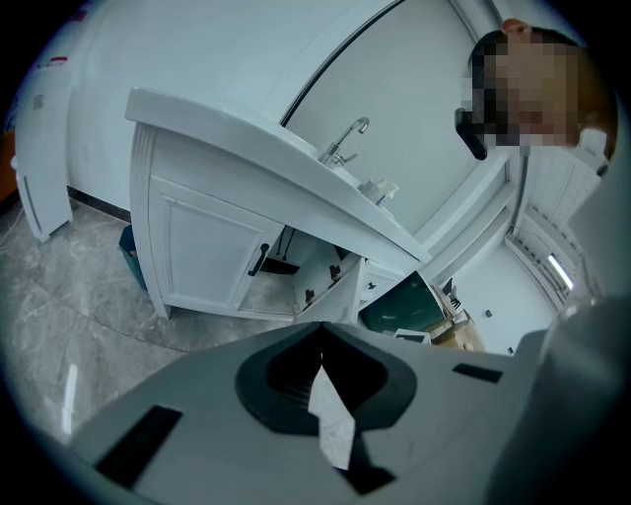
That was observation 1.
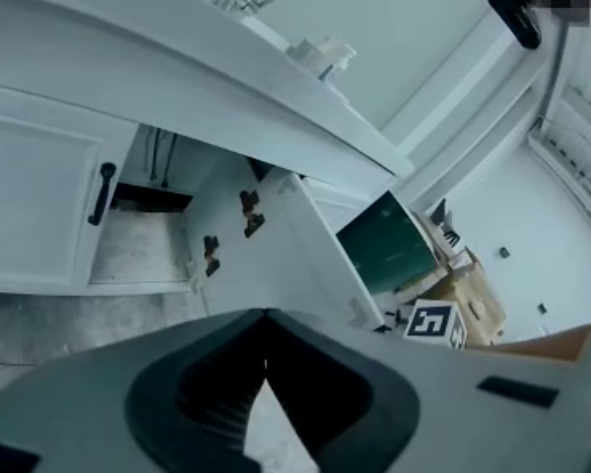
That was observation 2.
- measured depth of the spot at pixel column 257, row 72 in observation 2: 0.200 meters
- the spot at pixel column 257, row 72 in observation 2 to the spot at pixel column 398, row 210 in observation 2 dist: 0.759 meters
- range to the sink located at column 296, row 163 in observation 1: 0.205 meters
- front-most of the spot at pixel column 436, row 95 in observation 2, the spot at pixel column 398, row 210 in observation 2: The spot at pixel column 398, row 210 in observation 2
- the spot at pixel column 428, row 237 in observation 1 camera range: 1.349 meters
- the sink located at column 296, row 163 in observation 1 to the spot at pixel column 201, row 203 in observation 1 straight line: 0.194 meters
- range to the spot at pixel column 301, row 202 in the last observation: 0.420 meters
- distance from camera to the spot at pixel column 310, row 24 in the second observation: 0.689 meters
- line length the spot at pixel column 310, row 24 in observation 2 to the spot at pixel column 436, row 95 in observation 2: 1.035 meters
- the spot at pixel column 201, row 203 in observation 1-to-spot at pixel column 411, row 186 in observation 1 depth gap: 0.811 meters
